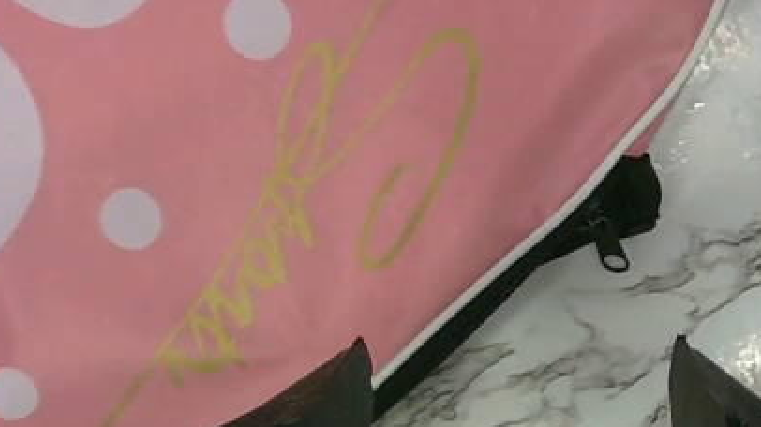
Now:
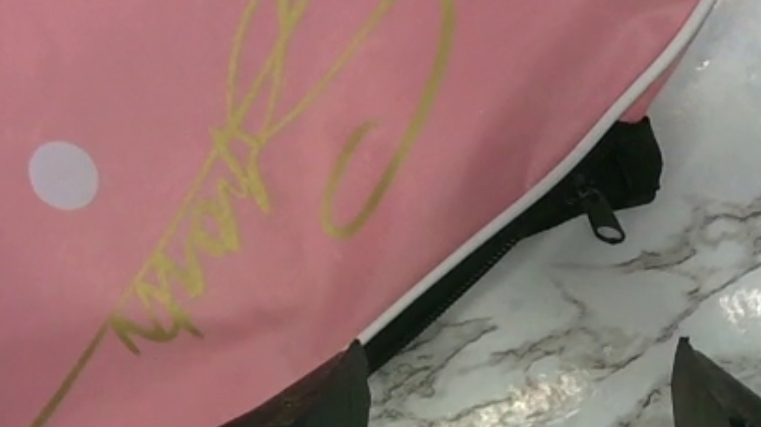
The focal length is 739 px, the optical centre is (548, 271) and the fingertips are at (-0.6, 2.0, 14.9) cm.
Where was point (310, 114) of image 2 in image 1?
[351, 159]
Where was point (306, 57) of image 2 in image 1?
[348, 109]
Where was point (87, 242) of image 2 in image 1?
[147, 279]
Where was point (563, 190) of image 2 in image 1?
[576, 218]
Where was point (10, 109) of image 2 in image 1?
[87, 161]
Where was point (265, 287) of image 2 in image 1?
[305, 316]
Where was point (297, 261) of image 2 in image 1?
[335, 291]
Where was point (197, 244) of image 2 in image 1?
[248, 277]
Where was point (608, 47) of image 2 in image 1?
[612, 92]
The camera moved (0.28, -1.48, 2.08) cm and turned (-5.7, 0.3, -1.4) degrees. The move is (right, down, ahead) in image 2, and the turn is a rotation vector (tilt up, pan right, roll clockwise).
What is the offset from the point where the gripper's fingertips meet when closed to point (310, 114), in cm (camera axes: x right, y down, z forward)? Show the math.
In image 1: (351, 159)
Lens distortion: small
Without the rotation = (351, 159) rotated by (5.7, -0.3, 1.4) degrees = (346, 77)
Disparity in y = 77 − 114 = -37 px
Pixels from centre = 77 − 271 = -194 px
Depth = (focal length × move down − pixels from centre × move ahead) ÷ disparity = (739 × (-1.48) − (-194) × 2.08) ÷ (-37) = (-1093.72 − (-403.52)) ÷ (-37) = -690.2 ÷ (-37) = 18.7 cm
Right of the camera = (x − centre x) × depth ÷ focal length = (310 − 548) × 18.7 ÷ 739 = -6.0 cm
Down from the camera = (y − centre y) × depth ÷ focal length = (114 − 271) × 18.7 ÷ 739 = -4.0 cm
From the fingertips = (right, down, depth) − fingertips = (-6.0, -4.0, 18.7) − (-0.6, 2.0, 14.9) = (-5.4, -6.0, 3.8) cm
If I closed now, would that point be between the fingertips? no
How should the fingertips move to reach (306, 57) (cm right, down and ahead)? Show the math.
In image 1: (348, 109)
Lens distortion: small
Without the rotation = (348, 109) rotated by (5.7, -0.3, 1.4) degrees = (343, 25)
Disparity in x = 343 − 306 = 37 px
Pixels from centre = 343 − 548 = -205 px
Depth = (focal length × move right − pixels from centre × move ahead) ÷ disparity = (739 × 0.28 − (-205) × 2.08) ÷ 37 = (206.92 − (-426.4)) ÷ 37 = 633.32 ÷ 37 = 17.1 cm
Right of the camera = (x − centre x) × depth ÷ focal length = (306 − 548) × 17.1 ÷ 739 = -5.6 cm
Down from the camera = (y − centre y) × depth ÷ focal length = (57 − 271) × 17.1 ÷ 739 = -5.0 cm
From the fingertips = (right, down, depth) − fingertips = (-5.6, -5.0, 17.1) − (-0.6, 2.0, 14.9) = (-5.0, -7.0, 2.2) cm
If I closed now, would that point be between the fingertips? no
